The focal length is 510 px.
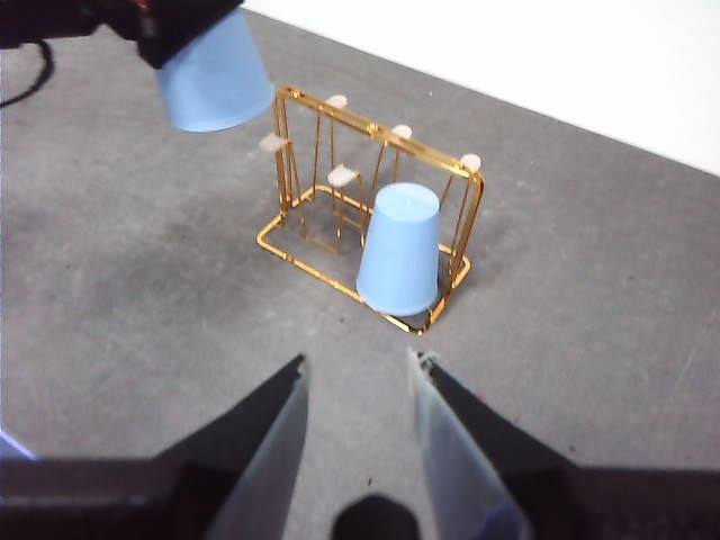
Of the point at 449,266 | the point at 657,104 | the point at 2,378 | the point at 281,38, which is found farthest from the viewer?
the point at 281,38

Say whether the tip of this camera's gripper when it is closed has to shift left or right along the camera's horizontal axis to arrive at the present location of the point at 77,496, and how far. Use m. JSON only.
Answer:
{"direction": "left", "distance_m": 0.030}

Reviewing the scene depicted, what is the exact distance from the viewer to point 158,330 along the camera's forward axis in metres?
0.50

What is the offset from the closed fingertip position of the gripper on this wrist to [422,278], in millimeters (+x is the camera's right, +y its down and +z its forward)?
(49, -17, 328)

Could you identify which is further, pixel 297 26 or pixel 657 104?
pixel 297 26

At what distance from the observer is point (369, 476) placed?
43.1 cm

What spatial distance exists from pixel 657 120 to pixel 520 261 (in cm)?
34.2

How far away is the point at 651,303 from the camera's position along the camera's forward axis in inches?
22.69

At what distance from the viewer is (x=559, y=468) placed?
2.44 inches

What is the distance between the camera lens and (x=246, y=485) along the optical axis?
0.08 meters

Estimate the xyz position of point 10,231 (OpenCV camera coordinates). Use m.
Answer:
(-0.399, -0.041, 0.566)

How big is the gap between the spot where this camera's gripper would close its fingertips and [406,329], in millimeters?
397

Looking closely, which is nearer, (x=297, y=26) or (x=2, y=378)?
(x=2, y=378)

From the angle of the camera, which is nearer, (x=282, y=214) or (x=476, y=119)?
(x=282, y=214)

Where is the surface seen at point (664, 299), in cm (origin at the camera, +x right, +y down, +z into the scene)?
(33.7, 3.6, 58.2)

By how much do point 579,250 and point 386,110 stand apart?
0.36m

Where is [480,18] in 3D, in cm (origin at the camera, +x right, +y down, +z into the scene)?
(16.8, -37.5, 76.6)

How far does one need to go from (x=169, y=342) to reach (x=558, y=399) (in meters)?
0.38

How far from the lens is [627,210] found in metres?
0.68

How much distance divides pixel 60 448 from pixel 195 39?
34.5 cm

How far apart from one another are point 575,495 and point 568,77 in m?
0.81

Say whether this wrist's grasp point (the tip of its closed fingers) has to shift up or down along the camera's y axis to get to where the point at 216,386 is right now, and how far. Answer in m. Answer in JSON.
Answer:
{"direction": "down", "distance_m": 0.084}

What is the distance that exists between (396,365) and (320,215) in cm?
22.4

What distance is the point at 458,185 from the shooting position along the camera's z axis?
2.247 feet

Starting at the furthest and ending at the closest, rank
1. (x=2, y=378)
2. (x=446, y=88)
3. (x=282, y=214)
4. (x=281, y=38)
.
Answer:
(x=281, y=38) → (x=446, y=88) → (x=282, y=214) → (x=2, y=378)

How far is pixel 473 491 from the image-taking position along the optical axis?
3.50 inches

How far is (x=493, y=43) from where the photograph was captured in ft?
2.57
